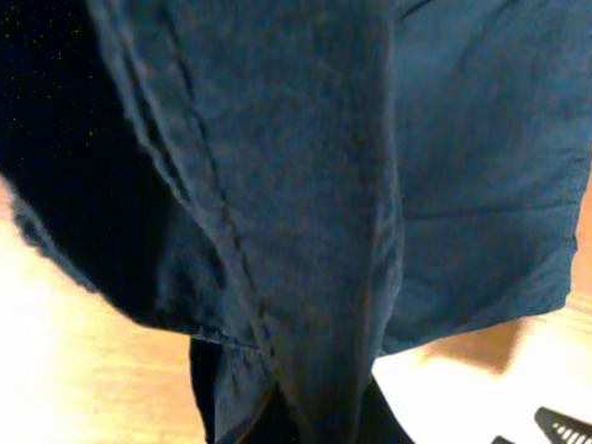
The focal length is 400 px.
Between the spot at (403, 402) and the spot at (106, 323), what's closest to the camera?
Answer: The spot at (106, 323) is closest.
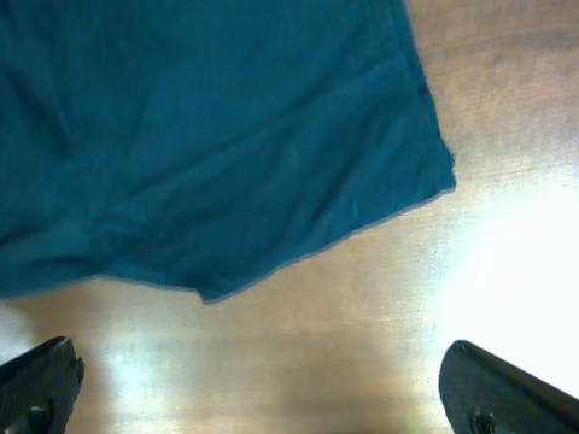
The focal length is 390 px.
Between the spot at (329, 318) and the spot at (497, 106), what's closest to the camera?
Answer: The spot at (497, 106) is closest.
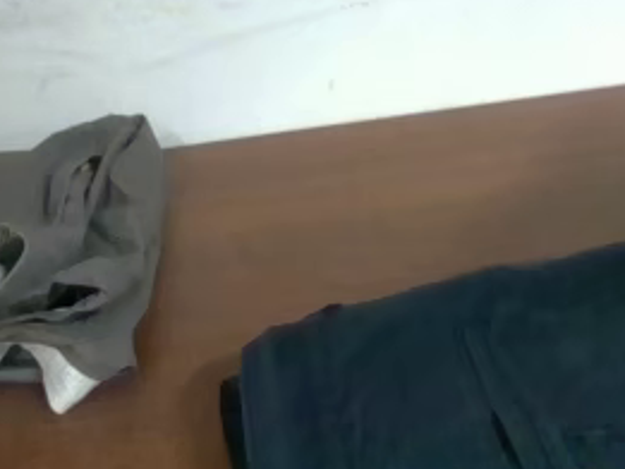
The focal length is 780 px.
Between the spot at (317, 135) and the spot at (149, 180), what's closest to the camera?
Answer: The spot at (149, 180) is closest.
